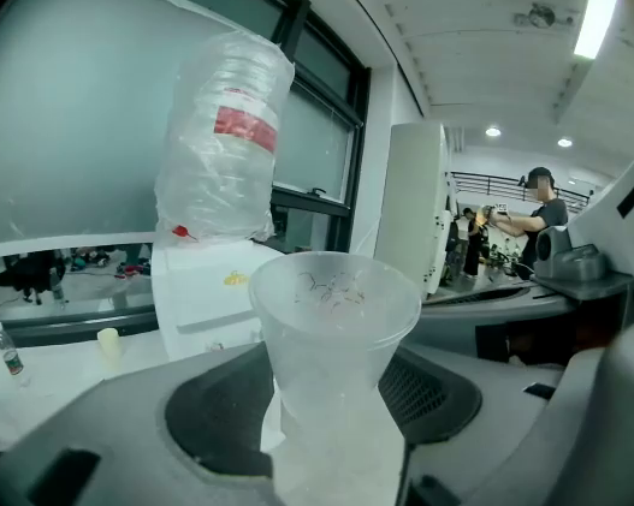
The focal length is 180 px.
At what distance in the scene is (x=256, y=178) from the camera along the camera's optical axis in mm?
355

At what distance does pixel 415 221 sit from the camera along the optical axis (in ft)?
3.98

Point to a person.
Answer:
[539, 207]

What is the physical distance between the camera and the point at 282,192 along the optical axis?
3.403 feet

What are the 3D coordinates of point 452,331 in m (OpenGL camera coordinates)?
(0.065, -0.038, -0.070)

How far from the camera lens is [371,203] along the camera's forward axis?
1430mm

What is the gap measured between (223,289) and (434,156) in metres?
1.48

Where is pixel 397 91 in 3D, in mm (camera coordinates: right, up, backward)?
(718, 1490, -1249)

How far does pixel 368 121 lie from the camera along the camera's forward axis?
1.38 metres

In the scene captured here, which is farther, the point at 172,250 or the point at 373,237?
the point at 373,237

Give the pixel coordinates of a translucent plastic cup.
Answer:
(332, 345)

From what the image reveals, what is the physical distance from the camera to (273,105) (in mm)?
333

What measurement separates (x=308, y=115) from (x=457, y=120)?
2.14 m

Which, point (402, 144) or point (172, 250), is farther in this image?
point (402, 144)

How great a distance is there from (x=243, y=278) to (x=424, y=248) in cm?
125.3

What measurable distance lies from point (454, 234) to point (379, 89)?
2.21 metres

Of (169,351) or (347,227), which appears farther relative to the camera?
(347,227)

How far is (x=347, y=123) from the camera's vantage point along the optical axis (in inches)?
52.76

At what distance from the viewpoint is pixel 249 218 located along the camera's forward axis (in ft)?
1.27
